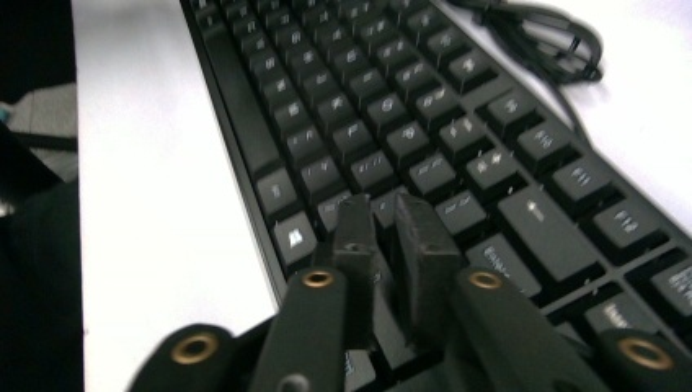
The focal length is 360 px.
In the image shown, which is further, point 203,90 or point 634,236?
point 203,90

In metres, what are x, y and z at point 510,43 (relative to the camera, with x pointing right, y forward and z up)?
(0.082, 0.176, 0.076)

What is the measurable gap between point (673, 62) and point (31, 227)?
1.353 feet

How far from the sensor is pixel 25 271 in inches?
10.03

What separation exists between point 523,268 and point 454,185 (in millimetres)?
37

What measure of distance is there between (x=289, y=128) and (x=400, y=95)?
53 mm

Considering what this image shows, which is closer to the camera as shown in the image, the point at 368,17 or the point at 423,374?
the point at 423,374

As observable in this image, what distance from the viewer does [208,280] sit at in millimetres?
158

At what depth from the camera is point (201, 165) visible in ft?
0.63

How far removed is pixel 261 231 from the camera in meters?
0.15

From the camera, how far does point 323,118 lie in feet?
0.53

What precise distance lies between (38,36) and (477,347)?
4.575 feet

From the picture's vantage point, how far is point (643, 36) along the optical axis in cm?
16.8

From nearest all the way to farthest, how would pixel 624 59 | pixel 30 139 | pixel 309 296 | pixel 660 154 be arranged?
pixel 309 296 < pixel 660 154 < pixel 624 59 < pixel 30 139

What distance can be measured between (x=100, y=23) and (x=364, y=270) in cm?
33.2

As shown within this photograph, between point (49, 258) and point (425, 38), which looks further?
point (49, 258)

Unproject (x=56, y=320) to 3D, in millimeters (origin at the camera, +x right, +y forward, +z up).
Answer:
(-189, 231, -82)

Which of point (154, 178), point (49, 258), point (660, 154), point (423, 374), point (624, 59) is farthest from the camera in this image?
point (49, 258)

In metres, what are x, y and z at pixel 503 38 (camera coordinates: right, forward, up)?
(0.080, 0.179, 0.080)

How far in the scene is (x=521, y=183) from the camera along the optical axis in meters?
0.13

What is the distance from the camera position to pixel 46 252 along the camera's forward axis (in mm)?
256

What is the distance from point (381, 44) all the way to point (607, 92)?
10.6cm

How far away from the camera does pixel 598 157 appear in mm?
123
